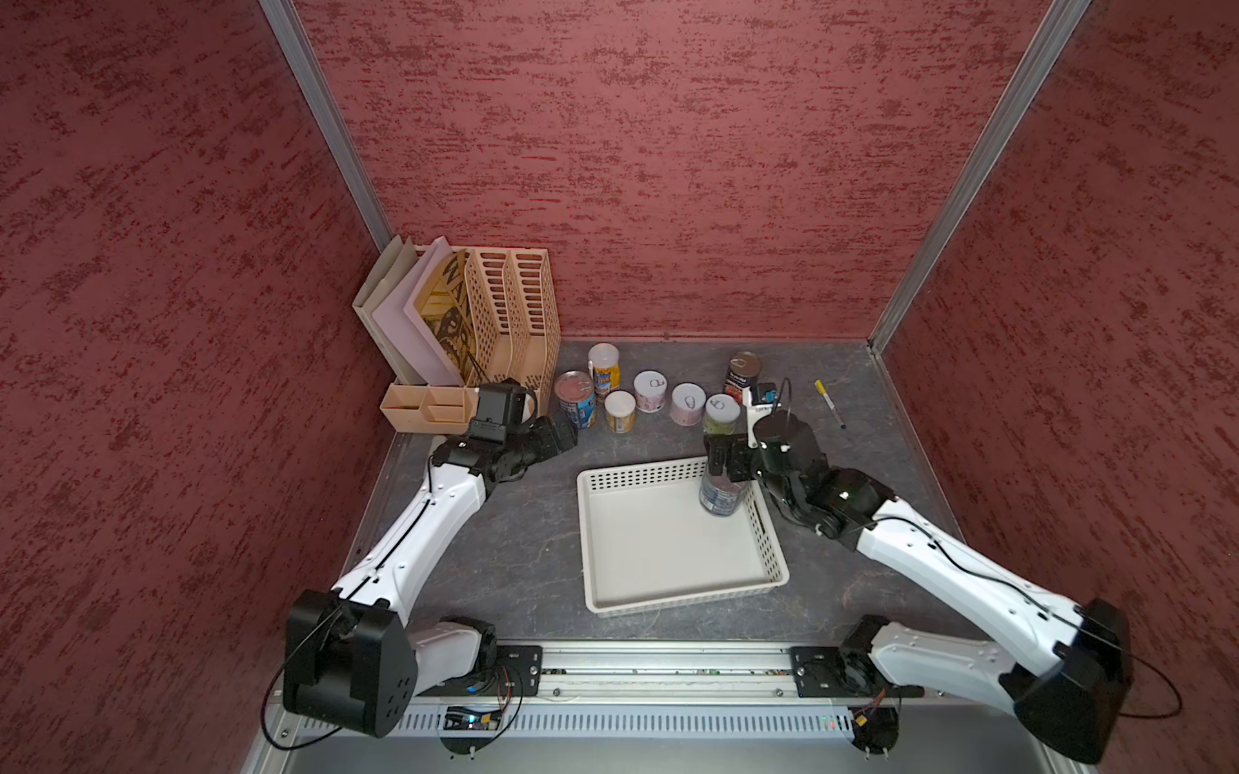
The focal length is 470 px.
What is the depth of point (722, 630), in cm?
79.8
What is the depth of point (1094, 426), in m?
0.69
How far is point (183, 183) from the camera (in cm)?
58.2
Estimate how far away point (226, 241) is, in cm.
63.9
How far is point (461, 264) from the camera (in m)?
1.01
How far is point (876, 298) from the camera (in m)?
1.17
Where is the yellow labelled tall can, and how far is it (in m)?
(603, 358), 1.013 m
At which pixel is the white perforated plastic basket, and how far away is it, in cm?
(650, 540), 90.1 cm
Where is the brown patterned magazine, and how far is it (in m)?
(443, 304), 0.984 m
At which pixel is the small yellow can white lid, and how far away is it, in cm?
(620, 406), 101.3 cm
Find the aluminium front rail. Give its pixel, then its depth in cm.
(566, 672), 76.8 cm
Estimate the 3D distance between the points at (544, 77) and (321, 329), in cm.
58.7
